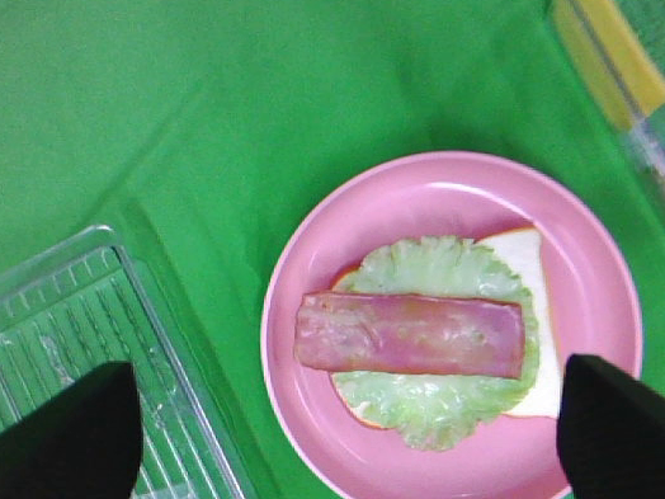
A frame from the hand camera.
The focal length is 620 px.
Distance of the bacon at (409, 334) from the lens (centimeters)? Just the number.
34.1
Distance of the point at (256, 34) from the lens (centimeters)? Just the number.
39.2
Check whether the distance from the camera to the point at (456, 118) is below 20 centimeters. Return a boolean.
False
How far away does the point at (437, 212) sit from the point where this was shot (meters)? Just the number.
0.369
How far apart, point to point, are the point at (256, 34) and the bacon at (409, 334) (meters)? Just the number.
0.208
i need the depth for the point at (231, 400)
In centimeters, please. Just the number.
38.5
